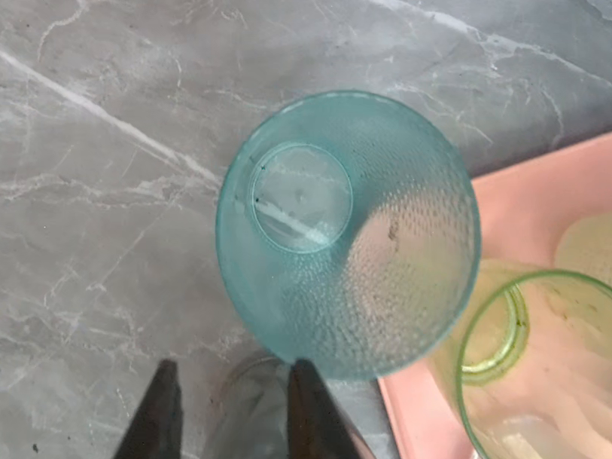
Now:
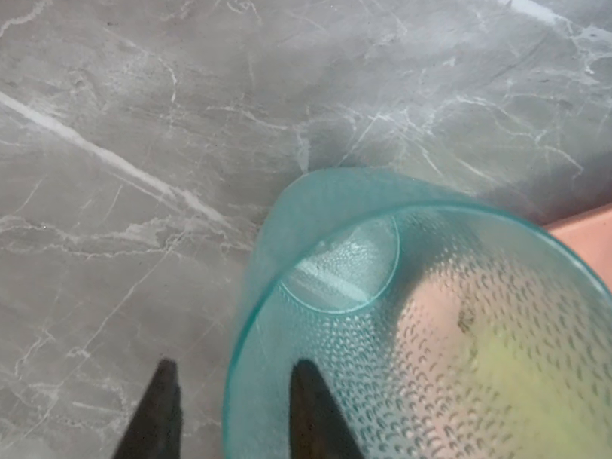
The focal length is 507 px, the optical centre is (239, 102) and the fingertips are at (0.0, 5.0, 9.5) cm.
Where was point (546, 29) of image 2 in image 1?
[460, 36]
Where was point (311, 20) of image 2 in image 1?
[284, 26]
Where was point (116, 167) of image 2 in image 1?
[132, 136]
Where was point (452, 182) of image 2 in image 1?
[393, 150]
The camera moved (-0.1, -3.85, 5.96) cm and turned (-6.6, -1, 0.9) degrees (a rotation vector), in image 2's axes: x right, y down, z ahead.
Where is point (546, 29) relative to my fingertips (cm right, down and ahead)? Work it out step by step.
Match in image 1: (460, 36)
Lens distortion: small
Without the rotation = (460, 36) rotated by (6.6, 1, -0.9) degrees = (474, -29)
Shift in x = 474 − 546 = -72 px
Pixels from centre = 474 − 239 = 235 px
Depth = (focal length × move right − pixels from centre × move ahead) ÷ shift = (507 × (-0.1) − 235 × 5.96) ÷ (-72) = (-50.7 − 1400.6) ÷ (-72) = -1451.3 ÷ (-72) = 20.2 cm
Right of the camera ≈ 12.3 cm
Down from the camera ≈ -2.7 cm
From the fingertips = (right, down, depth) − fingertips = (12.3, -2.7, 20.2) − (0.0, 5.0, 9.5) = (12.3, -7.7, 10.7) cm
Between the fingers? no
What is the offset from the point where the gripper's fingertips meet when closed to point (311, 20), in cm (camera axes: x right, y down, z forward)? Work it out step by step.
Match in image 1: (284, 26)
Lens distortion: small
Without the rotation = (284, 26) rotated by (6.6, 1, -0.9) degrees = (292, -36)
Shift in y = -36 − 20 = -56 px
Pixels from centre = -36 − 102 = -138 px
Depth = (focal length × move down − pixels from centre × move ahead) ÷ shift = (507 × (-3.85) − (-138) × 5.96) ÷ (-56) = (-1951.95 − (-822.48)) ÷ (-56) = -1129.47 ÷ (-56) = 20.2 cm
Right of the camera ≈ 2.9 cm
Down from the camera ≈ -3.0 cm
From the fingertips = (right, down, depth) − fingertips = (2.9, -3.0, 20.2) − (0.0, 5.0, 9.5) = (2.9, -8.0, 10.7) cm
Between the fingers? no
